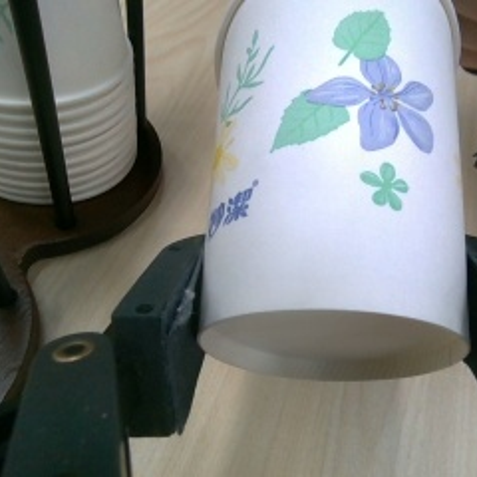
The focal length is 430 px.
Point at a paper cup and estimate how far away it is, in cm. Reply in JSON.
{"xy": [336, 261], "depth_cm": 6.3}
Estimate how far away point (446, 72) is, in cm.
8.6
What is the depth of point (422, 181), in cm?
7.1
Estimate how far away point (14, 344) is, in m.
0.146
